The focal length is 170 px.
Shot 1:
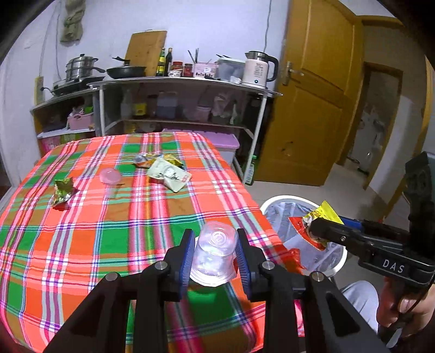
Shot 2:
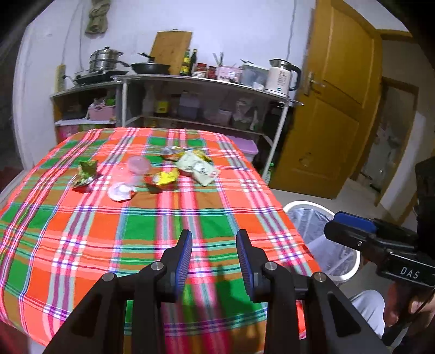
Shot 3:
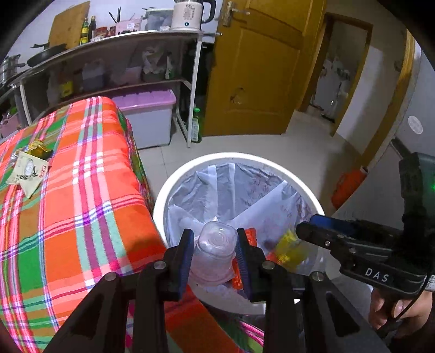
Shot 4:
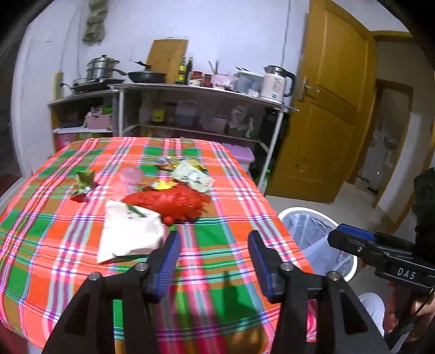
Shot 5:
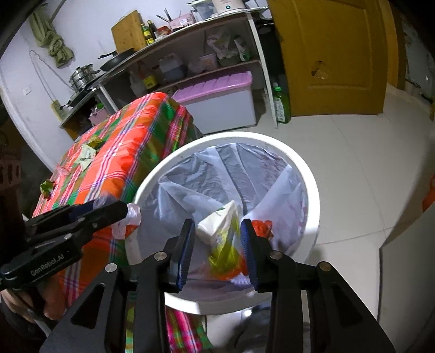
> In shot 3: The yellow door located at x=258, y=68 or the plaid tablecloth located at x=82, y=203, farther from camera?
The yellow door.
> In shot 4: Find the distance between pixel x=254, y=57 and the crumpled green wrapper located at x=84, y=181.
Best guess: 57.2 inches.
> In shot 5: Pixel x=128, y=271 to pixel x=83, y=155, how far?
The distance is about 15.2 inches.
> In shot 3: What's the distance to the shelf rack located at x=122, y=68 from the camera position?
29.0 inches.
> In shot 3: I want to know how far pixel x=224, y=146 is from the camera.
Pixel x=224, y=146 sits about 44.6 inches away.
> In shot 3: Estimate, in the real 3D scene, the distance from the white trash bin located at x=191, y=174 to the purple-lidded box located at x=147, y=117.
Around 30.0 inches.
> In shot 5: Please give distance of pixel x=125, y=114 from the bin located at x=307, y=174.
Approximately 19.2 inches.
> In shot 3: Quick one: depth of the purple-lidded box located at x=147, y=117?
Close to 32.0 inches.
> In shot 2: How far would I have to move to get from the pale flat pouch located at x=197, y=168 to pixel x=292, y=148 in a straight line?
Approximately 40.9 inches.
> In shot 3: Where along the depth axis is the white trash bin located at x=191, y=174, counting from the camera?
9.8 inches, roughly.
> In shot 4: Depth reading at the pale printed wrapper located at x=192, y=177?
The camera is 13.3 inches from the pale printed wrapper located at x=192, y=177.
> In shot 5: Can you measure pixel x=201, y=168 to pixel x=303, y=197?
About 7.1 inches apart.
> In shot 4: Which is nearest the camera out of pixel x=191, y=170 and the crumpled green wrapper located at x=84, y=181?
The crumpled green wrapper located at x=84, y=181 is in front.
